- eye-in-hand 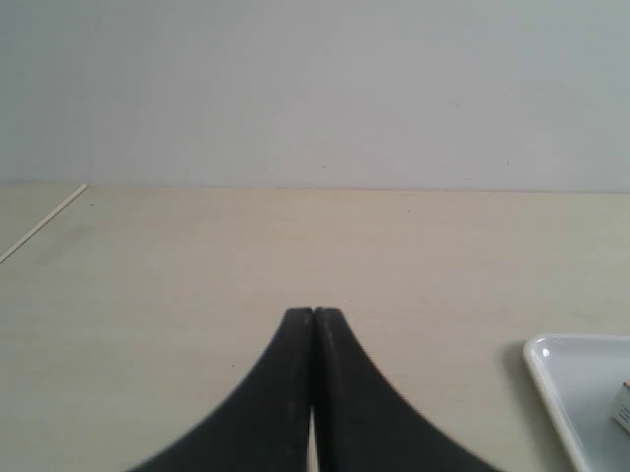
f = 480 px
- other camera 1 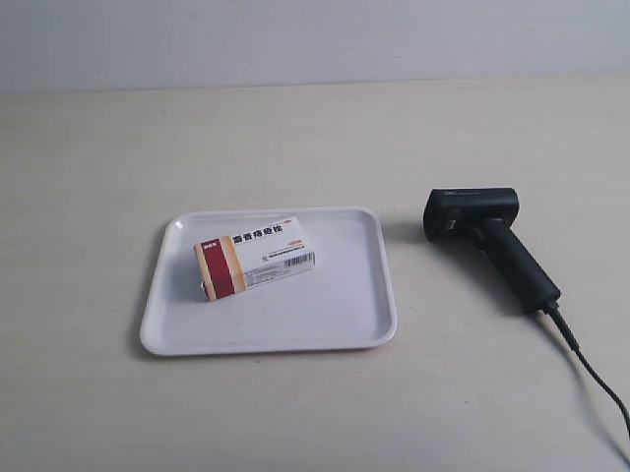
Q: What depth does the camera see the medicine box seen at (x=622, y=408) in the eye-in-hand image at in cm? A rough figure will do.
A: 32
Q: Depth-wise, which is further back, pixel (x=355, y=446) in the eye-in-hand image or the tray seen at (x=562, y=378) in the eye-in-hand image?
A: tray seen at (x=562, y=378) in the eye-in-hand image
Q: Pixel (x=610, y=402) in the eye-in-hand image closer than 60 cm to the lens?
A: Yep.
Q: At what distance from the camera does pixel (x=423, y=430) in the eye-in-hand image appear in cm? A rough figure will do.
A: 7
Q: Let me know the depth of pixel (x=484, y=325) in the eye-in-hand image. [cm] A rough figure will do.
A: 43
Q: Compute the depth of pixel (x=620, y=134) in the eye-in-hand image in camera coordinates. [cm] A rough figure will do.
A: 64
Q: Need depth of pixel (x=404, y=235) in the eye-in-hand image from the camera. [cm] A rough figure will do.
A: 58
